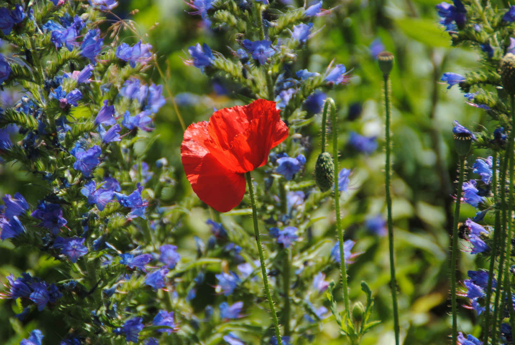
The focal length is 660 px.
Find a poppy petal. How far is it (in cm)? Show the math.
Location: (209, 172)
Edges: (186, 130), (231, 209)
Span in pixels = √((231 - 186)² + (209 - 130)²) = 91 px
Physical span ≈ 4.5 cm
Distance = focal length × physical span / span in pixels = 660 × 4.5 / 91 = 32.6 cm
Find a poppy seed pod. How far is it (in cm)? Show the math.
Location: (324, 171)
Edges: (324, 152), (324, 191)
Span in pixels = 191 - 152 = 39 px
Physical span ≈ 2.0 cm
Distance = focal length × physical span / span in pixels = 660 × 2.0 / 39 = 33.8 cm
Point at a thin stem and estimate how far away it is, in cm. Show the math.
Location: (337, 203)
Edges: (330, 98), (347, 314)
Span in pixels = √((347 - 330)² + (314 - 98)²) = 217 px
Physical span ≈ 10.7 cm
Distance = focal length × physical span / span in pixels = 660 × 10.7 / 217 = 32.5 cm
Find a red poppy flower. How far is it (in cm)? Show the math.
Location: (230, 151)
Edges: (195, 192), (272, 102)
Span in pixels = √((272 - 195)² + (192 - 102)²) = 118 px
Physical span ≈ 5.8 cm
Distance = focal length × physical span / span in pixels = 660 × 5.8 / 118 = 32.4 cm
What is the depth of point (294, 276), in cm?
44.7
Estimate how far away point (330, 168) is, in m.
0.338
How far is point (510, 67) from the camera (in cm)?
27.8
